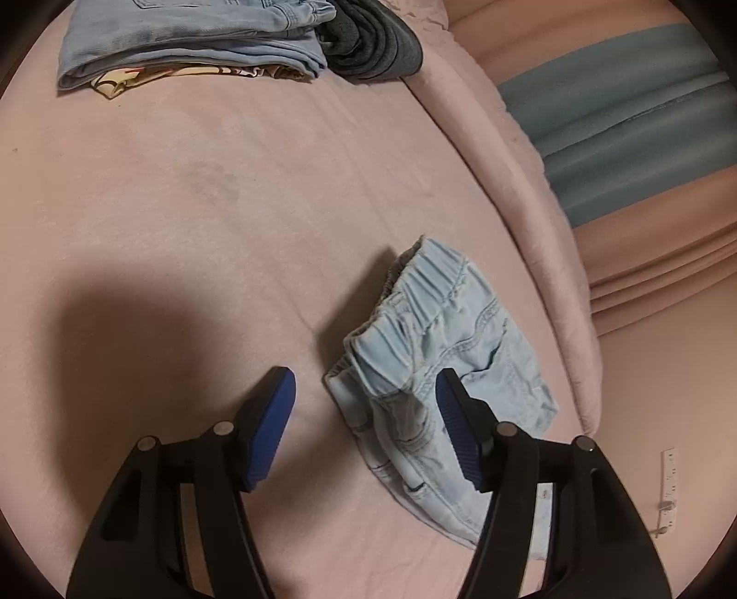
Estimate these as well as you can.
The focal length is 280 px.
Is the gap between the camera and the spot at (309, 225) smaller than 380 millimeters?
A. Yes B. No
A. Yes
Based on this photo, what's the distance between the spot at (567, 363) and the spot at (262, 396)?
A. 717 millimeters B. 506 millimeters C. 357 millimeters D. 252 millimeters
A. 717 millimeters
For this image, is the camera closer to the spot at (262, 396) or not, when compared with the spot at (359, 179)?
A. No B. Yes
B. Yes
